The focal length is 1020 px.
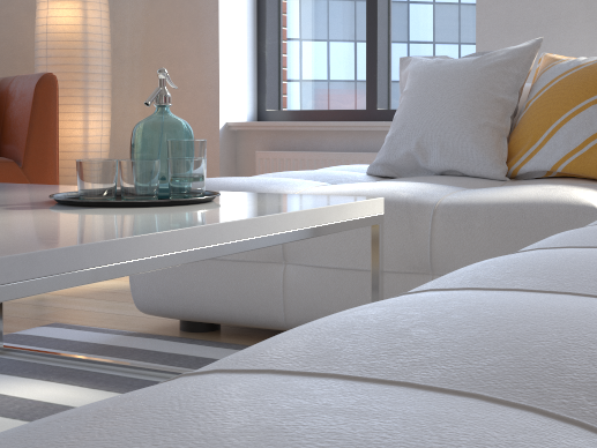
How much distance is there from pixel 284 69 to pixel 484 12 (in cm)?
134

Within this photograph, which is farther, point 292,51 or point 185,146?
point 292,51

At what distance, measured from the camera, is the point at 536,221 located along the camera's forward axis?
233 cm

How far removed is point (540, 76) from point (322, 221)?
4.77 feet

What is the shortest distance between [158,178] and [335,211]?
34cm

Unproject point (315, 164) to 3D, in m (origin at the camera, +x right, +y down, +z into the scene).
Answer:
(0.08, -0.28, 4.74)

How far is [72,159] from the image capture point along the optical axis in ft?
15.5

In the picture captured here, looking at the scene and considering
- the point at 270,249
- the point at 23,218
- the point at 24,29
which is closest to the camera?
the point at 23,218

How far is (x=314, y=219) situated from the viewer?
72.6 inches

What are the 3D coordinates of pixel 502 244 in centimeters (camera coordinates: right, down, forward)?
(47, 5, 236)

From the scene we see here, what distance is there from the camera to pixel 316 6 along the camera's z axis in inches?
202

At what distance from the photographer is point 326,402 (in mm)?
630

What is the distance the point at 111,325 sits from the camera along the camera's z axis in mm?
3074

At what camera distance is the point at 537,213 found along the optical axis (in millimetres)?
2340

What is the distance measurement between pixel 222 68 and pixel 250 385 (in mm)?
4333

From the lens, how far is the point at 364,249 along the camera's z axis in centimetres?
254

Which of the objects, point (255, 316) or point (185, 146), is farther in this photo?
point (255, 316)

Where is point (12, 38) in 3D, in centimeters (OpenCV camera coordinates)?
(-142, -92, 508)

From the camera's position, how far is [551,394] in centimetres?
68

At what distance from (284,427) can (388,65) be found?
4521mm

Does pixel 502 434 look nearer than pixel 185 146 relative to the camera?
Yes

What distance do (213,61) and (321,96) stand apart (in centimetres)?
60

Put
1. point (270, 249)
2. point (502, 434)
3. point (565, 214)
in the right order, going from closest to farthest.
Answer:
point (502, 434), point (565, 214), point (270, 249)
